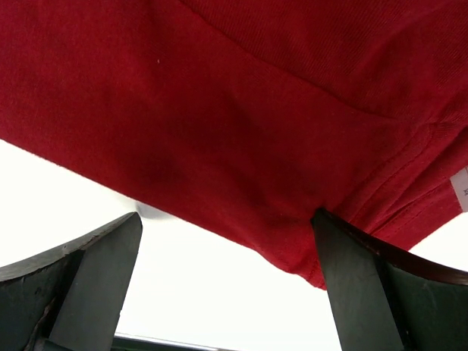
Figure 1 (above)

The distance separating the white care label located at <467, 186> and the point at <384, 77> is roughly 6.4 centimeters.
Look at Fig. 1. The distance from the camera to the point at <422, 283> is 6.2 centimeters.
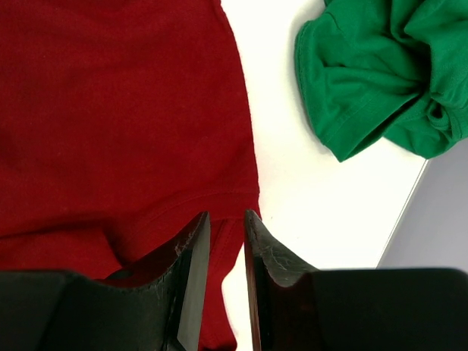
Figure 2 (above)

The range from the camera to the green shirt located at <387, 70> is 21.9 centimeters.
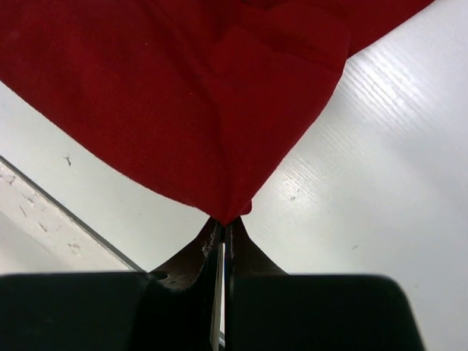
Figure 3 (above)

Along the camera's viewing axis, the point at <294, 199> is 33.3 centimeters out.
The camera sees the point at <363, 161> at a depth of 29.8 centimeters.
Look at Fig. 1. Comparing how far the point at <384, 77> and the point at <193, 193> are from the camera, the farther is the point at <193, 193>.
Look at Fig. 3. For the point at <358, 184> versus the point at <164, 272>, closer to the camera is the point at <164, 272>.
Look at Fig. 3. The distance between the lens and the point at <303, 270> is 36.6 centimeters.
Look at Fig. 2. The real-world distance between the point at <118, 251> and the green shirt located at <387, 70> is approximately 22.9 centimeters.
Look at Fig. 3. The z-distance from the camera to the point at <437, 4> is 23.8 centimeters.
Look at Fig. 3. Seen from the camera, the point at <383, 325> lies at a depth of 3.0 centimeters.
